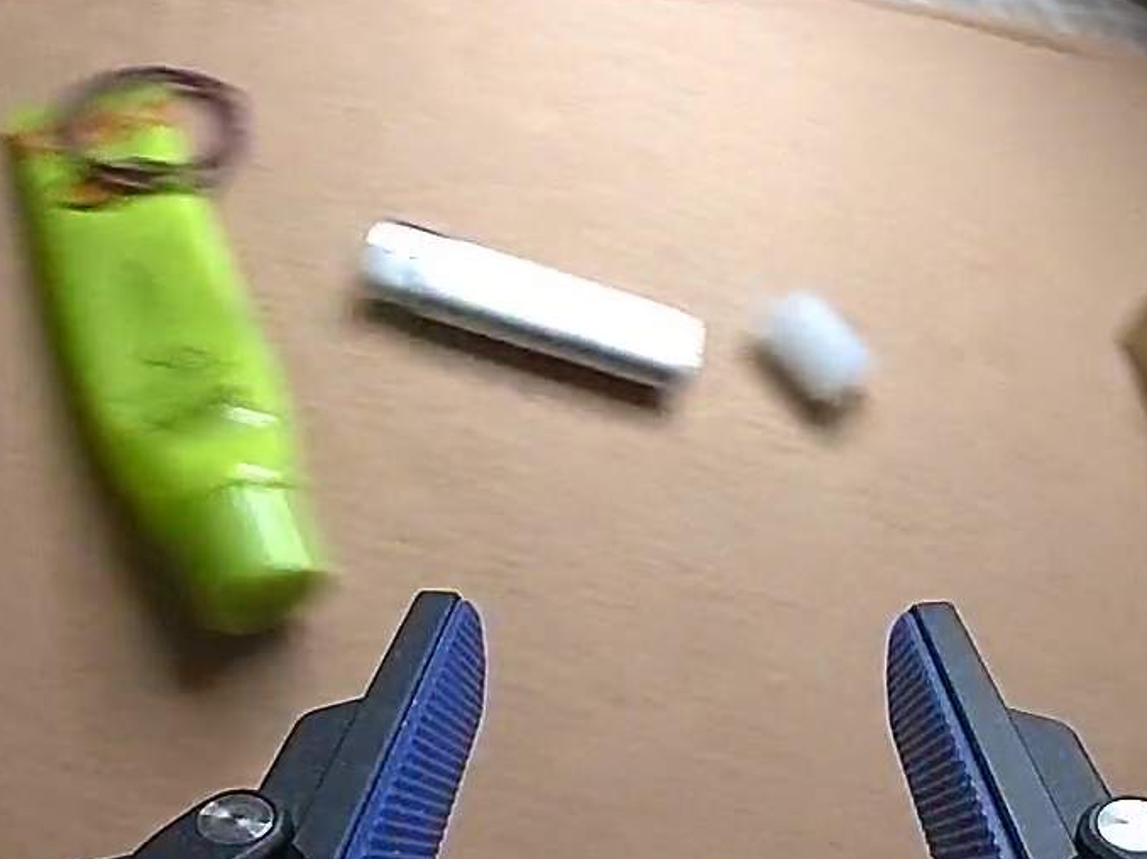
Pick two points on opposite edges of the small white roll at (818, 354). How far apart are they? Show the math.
True size ~ 3.2 cm
Edges: (774, 304), (855, 395)
Size in the image = sqrt((855 - 774)**2 + (395 - 304)**2) = 122 px
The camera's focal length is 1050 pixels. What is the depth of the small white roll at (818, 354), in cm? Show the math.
Depth = focal length * true size / size in the image = 1050 * 3.2 / 122 = 27.5 cm
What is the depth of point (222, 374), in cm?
20.8
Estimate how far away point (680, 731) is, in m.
0.219
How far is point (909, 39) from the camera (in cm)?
38.7
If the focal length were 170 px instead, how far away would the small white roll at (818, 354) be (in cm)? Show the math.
Depth = focal length * true size / size in the image = 170 * 3.2 / 122 = 4.5 cm
